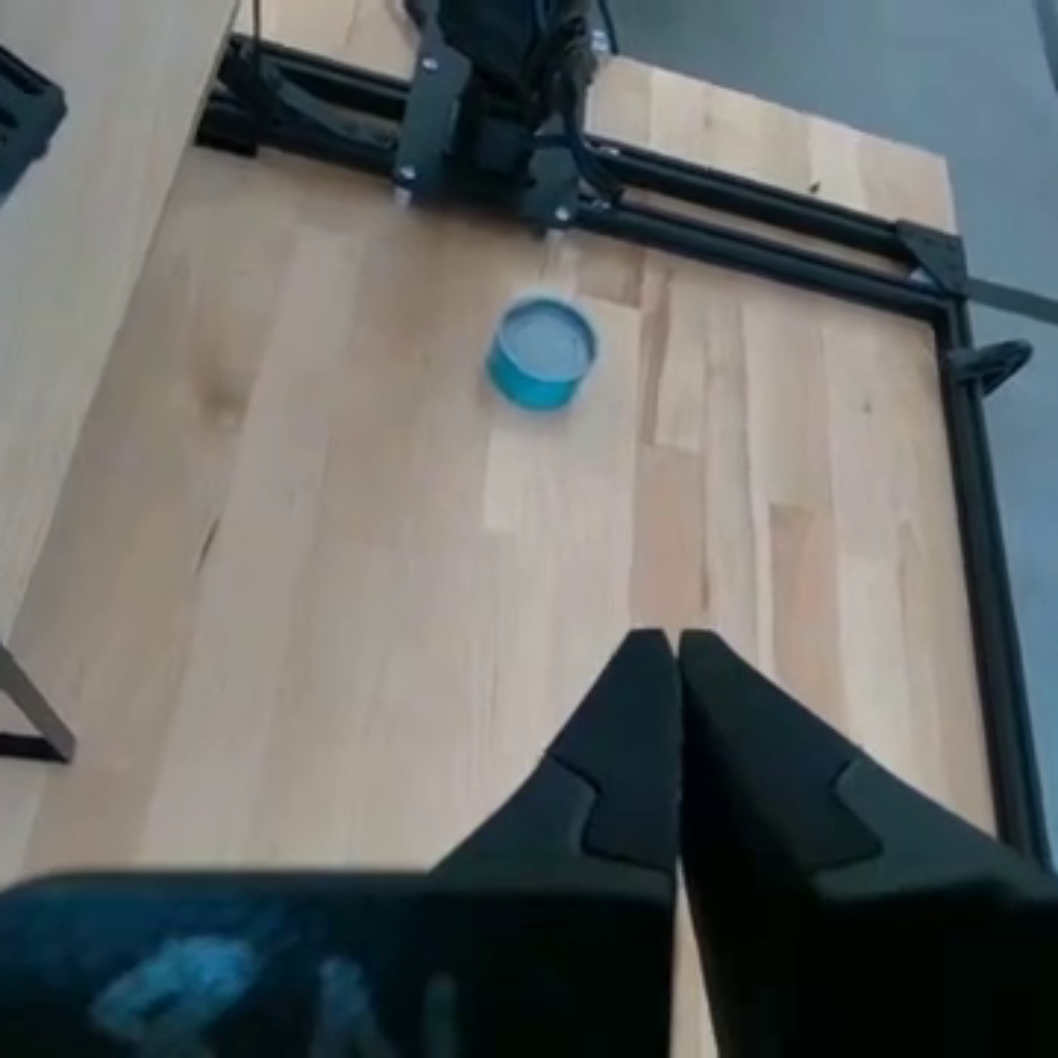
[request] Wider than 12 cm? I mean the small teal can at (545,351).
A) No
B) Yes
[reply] A
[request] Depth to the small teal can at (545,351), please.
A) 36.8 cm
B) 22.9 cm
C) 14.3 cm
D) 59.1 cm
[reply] D
